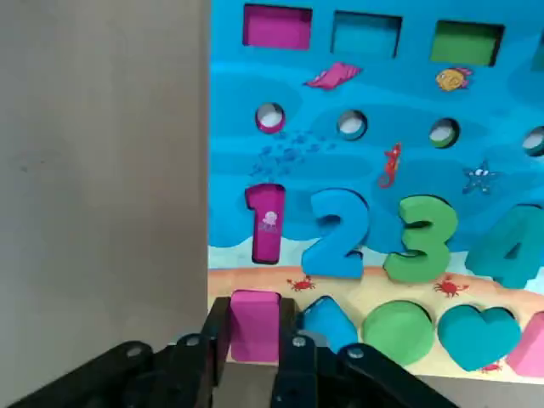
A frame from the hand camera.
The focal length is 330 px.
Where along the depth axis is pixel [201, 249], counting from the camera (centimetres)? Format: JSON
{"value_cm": 15.7}
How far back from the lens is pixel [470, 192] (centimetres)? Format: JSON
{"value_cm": 12.9}
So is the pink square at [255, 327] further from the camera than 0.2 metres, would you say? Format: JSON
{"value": false}
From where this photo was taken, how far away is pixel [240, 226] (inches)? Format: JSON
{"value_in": 5.4}
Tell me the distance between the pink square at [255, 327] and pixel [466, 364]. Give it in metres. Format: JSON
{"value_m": 0.101}
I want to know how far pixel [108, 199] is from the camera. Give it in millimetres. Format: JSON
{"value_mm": 149}
